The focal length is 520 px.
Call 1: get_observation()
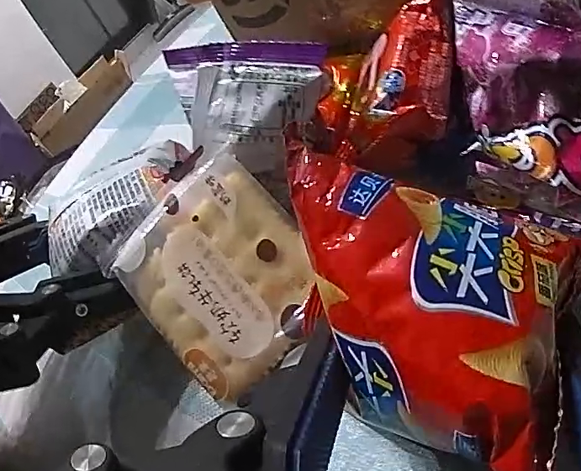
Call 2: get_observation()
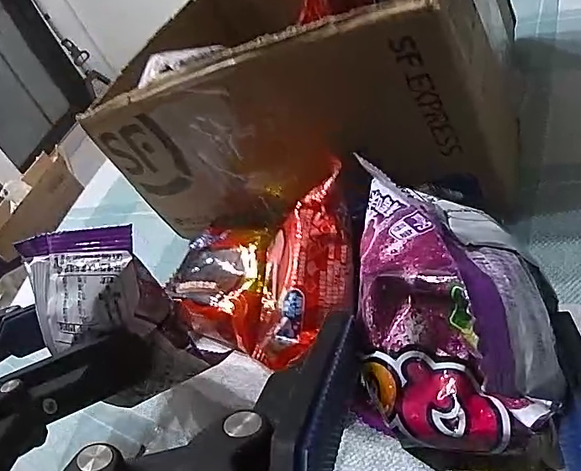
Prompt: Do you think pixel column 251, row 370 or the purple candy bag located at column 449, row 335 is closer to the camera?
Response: The purple candy bag located at column 449, row 335.

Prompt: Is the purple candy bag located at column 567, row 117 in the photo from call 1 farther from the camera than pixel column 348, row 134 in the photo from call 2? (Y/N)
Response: N.

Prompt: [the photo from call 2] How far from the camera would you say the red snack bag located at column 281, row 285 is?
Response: 19.3cm.

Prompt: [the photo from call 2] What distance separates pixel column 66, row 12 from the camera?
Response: 245.5cm.

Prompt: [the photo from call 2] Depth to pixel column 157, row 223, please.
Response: 38.7cm.

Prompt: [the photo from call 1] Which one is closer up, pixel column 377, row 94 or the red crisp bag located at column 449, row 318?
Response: The red crisp bag located at column 449, row 318.

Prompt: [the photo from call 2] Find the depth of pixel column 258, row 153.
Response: 23.7cm.

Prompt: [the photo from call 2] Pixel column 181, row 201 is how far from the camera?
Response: 29.8cm.

